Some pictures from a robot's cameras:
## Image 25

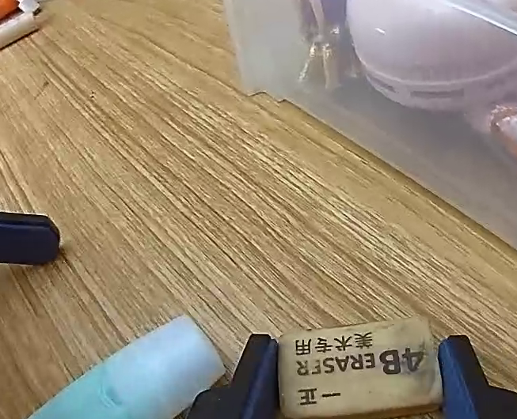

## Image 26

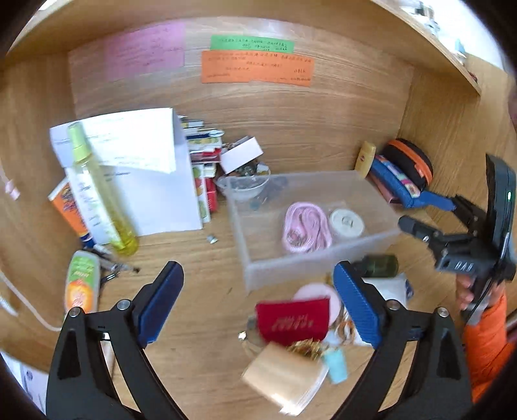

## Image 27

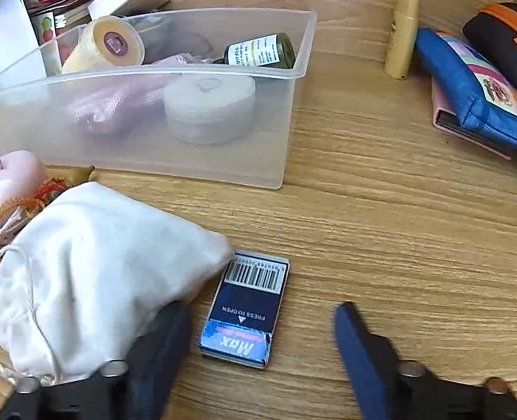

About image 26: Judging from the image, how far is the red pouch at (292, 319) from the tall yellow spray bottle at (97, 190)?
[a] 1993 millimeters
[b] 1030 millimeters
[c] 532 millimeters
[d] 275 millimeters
[d] 275 millimeters

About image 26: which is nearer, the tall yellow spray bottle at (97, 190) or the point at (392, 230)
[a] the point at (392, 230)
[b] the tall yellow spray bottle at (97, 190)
[b] the tall yellow spray bottle at (97, 190)

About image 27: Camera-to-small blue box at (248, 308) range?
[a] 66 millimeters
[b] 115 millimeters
[b] 115 millimeters

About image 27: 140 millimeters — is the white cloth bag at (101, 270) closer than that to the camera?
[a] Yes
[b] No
[a] Yes

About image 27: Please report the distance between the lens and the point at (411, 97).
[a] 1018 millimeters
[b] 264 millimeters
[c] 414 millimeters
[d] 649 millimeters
[b] 264 millimeters

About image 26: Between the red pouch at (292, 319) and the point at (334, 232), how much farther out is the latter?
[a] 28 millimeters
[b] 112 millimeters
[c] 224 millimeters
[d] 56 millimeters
[b] 112 millimeters

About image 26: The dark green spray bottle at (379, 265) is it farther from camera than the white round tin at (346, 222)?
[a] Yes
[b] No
[b] No

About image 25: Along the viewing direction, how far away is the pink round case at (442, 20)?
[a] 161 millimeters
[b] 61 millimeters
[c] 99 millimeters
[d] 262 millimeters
[c] 99 millimeters

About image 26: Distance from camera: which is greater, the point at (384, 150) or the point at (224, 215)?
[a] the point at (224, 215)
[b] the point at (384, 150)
[b] the point at (384, 150)

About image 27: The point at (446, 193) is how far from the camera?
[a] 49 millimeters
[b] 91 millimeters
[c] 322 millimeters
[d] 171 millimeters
[d] 171 millimeters

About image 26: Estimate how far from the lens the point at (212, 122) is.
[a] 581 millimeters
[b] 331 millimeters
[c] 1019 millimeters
[b] 331 millimeters

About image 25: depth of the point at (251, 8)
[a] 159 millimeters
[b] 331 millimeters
[a] 159 millimeters

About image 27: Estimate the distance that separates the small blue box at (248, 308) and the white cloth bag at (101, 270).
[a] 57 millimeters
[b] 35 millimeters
[a] 57 millimeters

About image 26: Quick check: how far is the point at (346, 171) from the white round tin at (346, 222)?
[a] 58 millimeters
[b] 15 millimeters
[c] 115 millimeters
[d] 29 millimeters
[c] 115 millimeters

